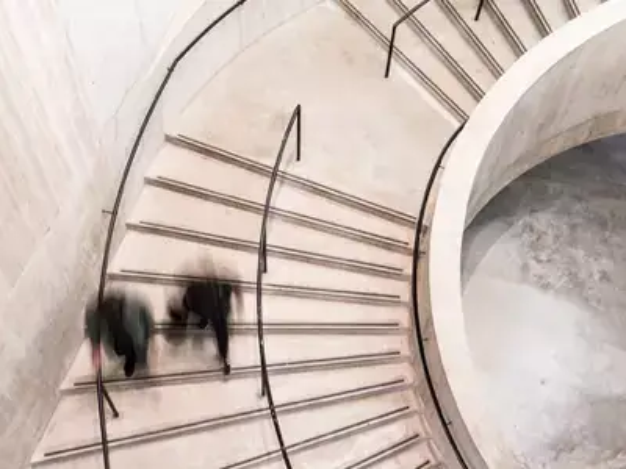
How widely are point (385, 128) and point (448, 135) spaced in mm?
655

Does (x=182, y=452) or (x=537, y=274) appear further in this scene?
(x=537, y=274)

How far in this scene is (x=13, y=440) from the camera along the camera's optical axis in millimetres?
7531

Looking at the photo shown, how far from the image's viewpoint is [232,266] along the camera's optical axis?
8664 mm

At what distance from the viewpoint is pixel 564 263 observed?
512 inches

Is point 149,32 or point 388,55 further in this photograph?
point 388,55

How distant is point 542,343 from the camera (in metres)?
12.4

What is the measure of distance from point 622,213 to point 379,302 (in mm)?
6413

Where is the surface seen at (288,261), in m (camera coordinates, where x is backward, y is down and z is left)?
(-8.78, 0.27, 0.24)

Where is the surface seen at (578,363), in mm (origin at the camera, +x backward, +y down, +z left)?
(-12380, 1735, -3554)

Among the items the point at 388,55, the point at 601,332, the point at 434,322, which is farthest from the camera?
the point at 601,332

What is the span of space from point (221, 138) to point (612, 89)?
14.3 ft

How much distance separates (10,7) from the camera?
20.0ft

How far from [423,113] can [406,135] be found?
14.0 inches

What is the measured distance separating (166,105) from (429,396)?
3859 millimetres

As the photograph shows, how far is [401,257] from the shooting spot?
8881 millimetres

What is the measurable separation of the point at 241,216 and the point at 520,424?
5.22m

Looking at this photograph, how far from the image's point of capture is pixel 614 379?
1237cm

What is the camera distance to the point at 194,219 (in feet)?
29.2

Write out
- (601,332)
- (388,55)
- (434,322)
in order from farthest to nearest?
(601,332)
(388,55)
(434,322)

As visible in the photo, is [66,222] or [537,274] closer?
[66,222]

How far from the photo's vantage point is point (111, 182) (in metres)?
8.40

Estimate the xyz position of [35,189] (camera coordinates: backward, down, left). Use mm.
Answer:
(-7189, -361, 2246)
